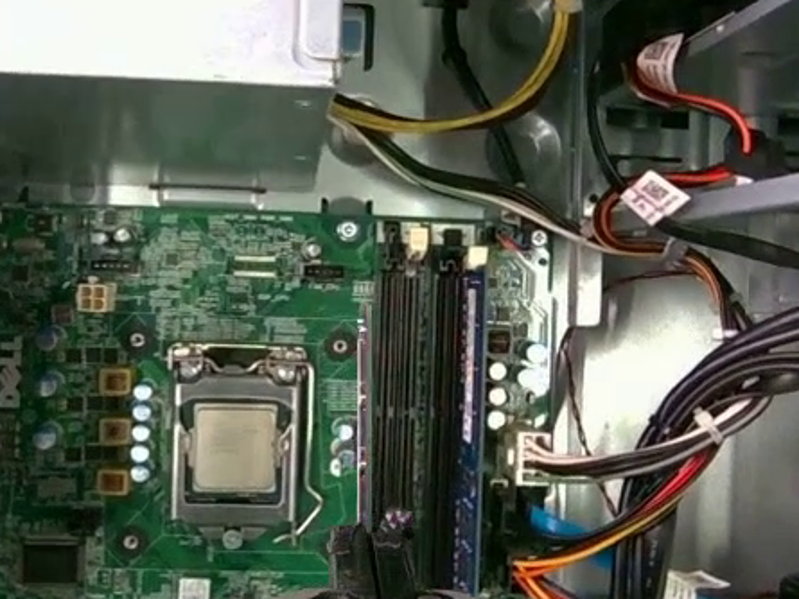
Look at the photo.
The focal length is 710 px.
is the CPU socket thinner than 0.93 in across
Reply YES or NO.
NO
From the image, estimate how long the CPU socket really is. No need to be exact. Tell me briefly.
Approximately 3 in.
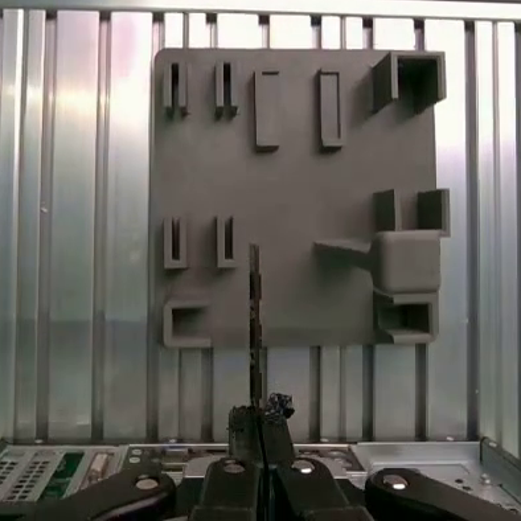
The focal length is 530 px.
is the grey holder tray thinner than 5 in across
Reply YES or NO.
NO
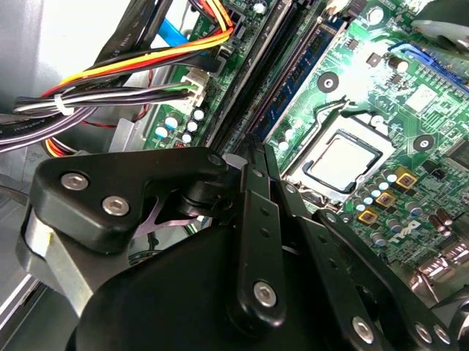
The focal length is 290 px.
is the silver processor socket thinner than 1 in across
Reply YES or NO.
NO
